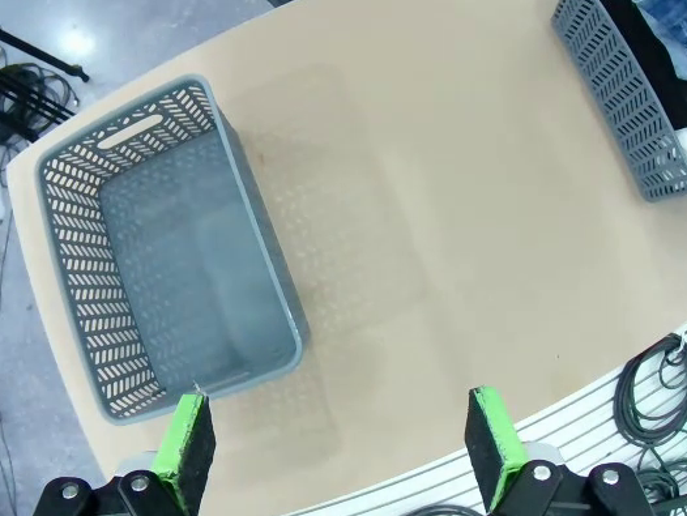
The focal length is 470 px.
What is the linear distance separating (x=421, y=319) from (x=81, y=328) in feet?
1.210

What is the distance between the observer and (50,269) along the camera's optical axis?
0.557m

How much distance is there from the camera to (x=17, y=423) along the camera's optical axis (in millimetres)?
1430

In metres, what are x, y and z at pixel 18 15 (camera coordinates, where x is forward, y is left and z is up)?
(1.576, 1.469, 1.105)

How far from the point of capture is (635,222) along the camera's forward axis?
51.2 centimetres

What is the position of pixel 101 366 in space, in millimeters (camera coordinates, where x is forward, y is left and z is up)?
(442, 253, -115)

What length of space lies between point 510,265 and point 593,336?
0.455 ft

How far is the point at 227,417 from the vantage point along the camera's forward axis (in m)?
0.532

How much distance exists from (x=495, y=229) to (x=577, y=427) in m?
0.366

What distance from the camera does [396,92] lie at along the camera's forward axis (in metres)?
0.541

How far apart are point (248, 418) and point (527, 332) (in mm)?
340

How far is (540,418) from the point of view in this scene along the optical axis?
25.04 inches

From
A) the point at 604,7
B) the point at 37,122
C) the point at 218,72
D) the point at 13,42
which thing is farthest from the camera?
the point at 37,122

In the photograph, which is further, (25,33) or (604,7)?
(25,33)

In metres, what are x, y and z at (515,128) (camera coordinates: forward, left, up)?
(0.528, -0.207, 0.154)

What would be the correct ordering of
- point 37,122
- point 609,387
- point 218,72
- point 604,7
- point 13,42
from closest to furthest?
point 604,7 → point 218,72 → point 609,387 → point 13,42 → point 37,122

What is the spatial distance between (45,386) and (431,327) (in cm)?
153.8

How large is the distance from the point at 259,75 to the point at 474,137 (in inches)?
10.85

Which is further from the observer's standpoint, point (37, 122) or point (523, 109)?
point (37, 122)

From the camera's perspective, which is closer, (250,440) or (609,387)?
(250,440)

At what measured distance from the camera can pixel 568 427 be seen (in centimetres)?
63.5

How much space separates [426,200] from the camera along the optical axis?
531mm

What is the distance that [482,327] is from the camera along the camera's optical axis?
1.699 ft
